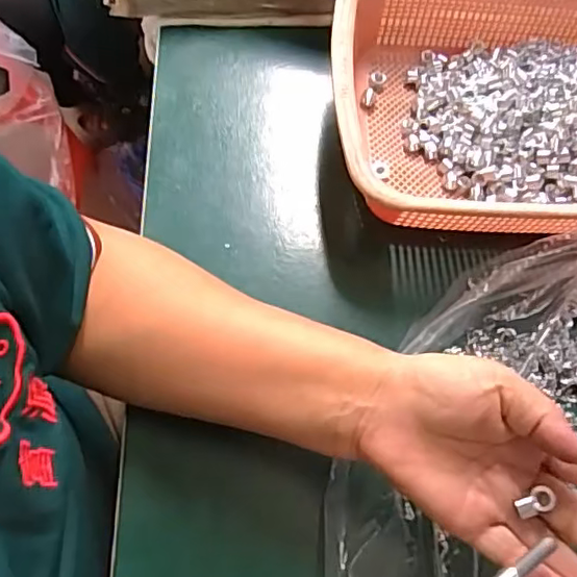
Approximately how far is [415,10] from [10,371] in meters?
0.402

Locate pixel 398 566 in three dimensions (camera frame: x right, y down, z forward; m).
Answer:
(0.067, 0.167, 0.370)

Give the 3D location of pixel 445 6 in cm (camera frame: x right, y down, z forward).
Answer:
(12.7, -23.0, 46.9)

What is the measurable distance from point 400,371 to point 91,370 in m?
0.174

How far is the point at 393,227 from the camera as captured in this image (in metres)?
0.446

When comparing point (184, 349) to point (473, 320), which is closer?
point (184, 349)

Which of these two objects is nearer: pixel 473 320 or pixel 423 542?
pixel 423 542

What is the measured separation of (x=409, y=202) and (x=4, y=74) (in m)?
0.655

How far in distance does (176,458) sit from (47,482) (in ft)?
0.532

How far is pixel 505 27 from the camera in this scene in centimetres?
48.9

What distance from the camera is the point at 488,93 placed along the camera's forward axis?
0.467 m

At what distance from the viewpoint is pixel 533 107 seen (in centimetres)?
45.8

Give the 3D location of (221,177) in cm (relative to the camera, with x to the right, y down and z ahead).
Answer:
(-5.1, -8.6, 46.5)

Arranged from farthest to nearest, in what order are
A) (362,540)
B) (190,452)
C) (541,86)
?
(541,86) → (190,452) → (362,540)

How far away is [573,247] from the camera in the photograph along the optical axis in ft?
1.369

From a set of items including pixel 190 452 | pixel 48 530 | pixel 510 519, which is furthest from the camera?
pixel 190 452

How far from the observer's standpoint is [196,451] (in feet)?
1.333

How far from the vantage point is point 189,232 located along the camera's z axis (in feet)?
1.466

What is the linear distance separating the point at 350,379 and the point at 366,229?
0.168 metres

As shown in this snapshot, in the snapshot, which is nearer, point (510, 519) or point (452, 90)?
point (510, 519)

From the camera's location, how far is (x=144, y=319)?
345 millimetres

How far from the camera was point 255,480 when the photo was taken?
0.404 metres

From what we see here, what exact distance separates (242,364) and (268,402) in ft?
0.083
